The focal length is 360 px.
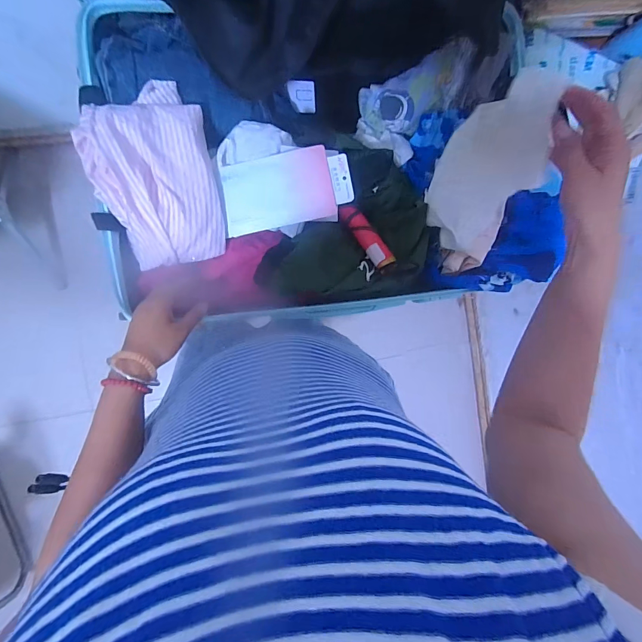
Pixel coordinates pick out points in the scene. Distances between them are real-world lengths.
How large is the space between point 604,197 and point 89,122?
57.7 cm

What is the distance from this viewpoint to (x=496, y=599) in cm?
16.4

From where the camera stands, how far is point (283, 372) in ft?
1.789

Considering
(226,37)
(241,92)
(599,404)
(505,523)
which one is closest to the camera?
(505,523)

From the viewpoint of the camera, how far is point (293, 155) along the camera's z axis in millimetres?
499

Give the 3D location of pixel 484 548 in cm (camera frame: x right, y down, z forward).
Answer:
(8.0, 11.1, 18.1)

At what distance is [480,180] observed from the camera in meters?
0.463

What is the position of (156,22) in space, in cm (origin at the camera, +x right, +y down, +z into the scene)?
(-23.2, -41.9, 48.1)

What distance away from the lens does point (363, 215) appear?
540mm

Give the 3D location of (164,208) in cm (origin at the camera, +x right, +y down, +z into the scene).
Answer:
(-20.4, -14.8, 46.1)

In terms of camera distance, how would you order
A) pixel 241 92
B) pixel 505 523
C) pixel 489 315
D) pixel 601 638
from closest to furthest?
pixel 601 638
pixel 505 523
pixel 241 92
pixel 489 315

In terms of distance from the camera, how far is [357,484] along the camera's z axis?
0.659ft

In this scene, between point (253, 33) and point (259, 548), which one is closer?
point (259, 548)

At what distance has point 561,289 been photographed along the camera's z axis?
0.366 meters

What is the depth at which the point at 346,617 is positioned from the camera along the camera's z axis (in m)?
0.156

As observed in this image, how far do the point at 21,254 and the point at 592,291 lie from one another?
1.674 metres

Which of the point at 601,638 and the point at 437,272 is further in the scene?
the point at 437,272

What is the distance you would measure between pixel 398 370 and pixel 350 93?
4.088 feet

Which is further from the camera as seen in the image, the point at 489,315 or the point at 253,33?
the point at 489,315

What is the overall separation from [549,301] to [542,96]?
0.722 ft

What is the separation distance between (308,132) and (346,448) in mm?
465

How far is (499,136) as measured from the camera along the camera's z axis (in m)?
0.425

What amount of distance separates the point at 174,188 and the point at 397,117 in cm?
36.6
